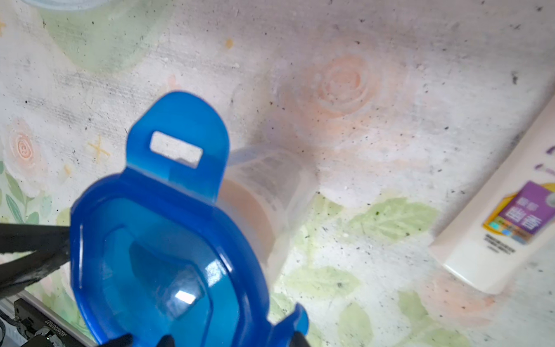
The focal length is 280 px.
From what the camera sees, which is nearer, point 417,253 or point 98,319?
point 98,319

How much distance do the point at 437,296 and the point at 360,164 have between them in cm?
10.0

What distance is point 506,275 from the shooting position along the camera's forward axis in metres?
0.173

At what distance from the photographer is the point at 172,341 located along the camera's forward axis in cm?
8.2

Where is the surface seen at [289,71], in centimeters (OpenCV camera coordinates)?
(0.7, -6.7, 20.5)

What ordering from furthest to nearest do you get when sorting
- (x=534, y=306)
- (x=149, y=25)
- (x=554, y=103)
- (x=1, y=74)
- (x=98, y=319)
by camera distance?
(x=1, y=74)
(x=149, y=25)
(x=534, y=306)
(x=554, y=103)
(x=98, y=319)

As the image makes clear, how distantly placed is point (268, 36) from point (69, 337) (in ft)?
1.530

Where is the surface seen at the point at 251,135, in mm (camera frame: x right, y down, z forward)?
(-23, -28, 222)

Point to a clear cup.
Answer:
(269, 192)

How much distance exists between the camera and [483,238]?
0.564 ft

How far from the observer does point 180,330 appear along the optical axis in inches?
3.64

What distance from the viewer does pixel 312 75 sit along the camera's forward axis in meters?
0.202

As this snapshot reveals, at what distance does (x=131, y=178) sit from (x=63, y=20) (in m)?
0.276

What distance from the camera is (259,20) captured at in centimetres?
20.3

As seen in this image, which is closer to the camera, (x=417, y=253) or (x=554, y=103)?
(x=554, y=103)

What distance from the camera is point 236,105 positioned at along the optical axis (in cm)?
22.0

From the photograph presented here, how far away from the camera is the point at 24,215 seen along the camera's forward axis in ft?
1.108

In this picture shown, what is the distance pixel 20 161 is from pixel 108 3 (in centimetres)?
23.9
